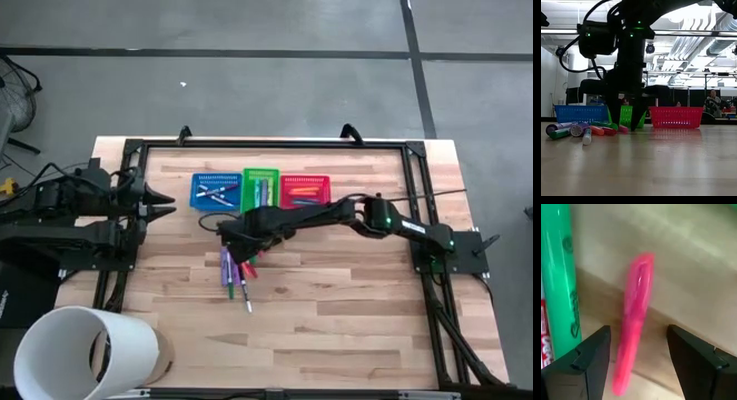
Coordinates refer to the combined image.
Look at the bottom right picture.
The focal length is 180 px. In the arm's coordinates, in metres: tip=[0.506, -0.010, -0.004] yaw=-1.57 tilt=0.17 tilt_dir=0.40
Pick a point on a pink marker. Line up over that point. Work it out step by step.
Pink marker: at (631, 318)
Going straight down, the gripper lands at: (641, 331)
Error right in the image: about -0.005 m
Error up in the image: about 0.012 m
Image right, in the arm's axes = (cos(yaw), sin(yaw)) = (cos(-1.57), sin(-1.57)) = (0.001, -1.000)
Image up, in the arm's axes = (-sin(yaw), cos(yaw)) = (1.000, 0.001)
Move = error right * image right + error up * image up = -0.005 * (0.001, -1.000) + 0.012 * (1.000, 0.001) = (0.012, 0.005) m
Goal = tip + move = (0.506, -0.010) + (0.012, 0.005) = (0.518, -0.005) m
Distance to move = sqrt(0.012^2 + 0.005^2) = 0.013 m
Lined up to begin with (within 0.02 m)? 0.013 < 0.02, so yes
